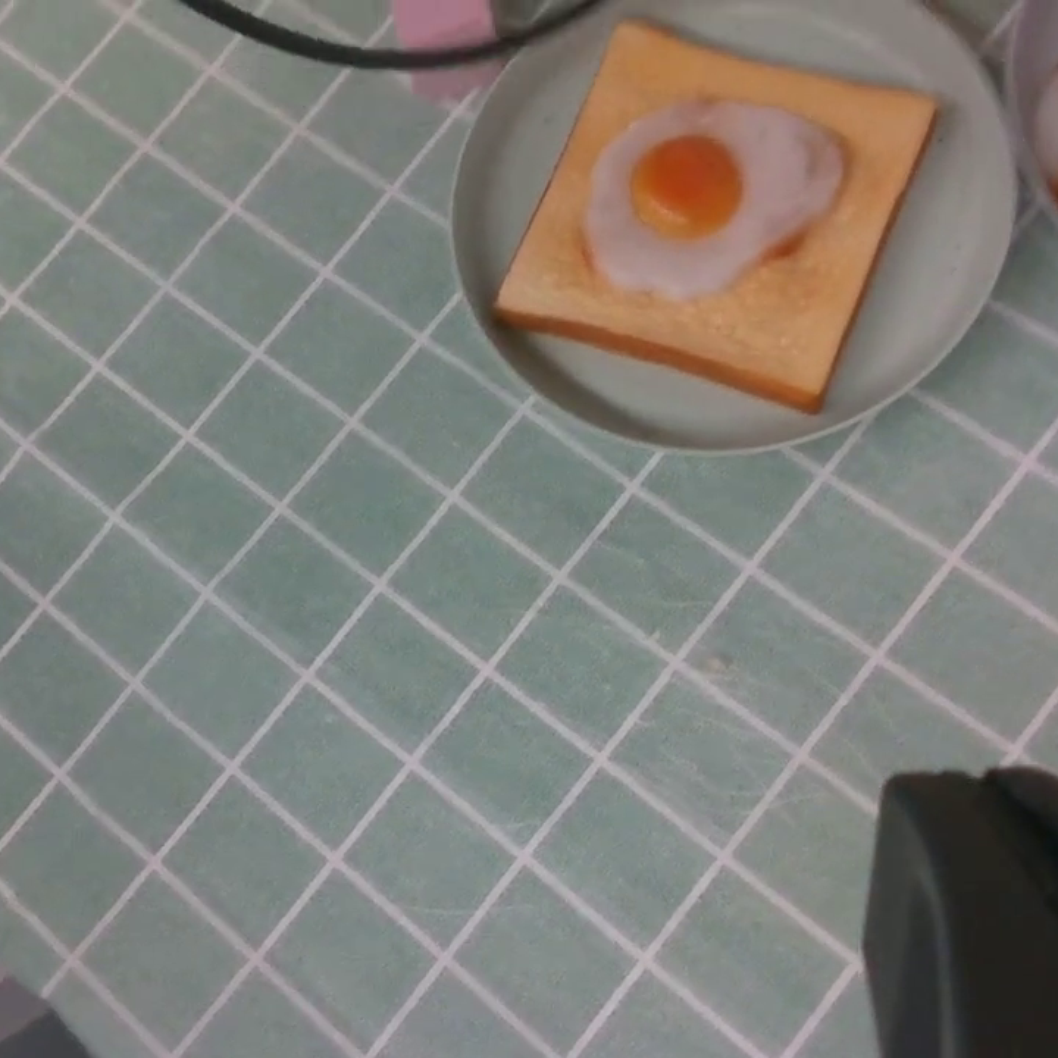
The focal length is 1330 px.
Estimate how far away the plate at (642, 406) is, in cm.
43.9
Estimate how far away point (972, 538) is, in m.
0.427
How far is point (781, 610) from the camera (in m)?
0.432
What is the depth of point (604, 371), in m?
0.462
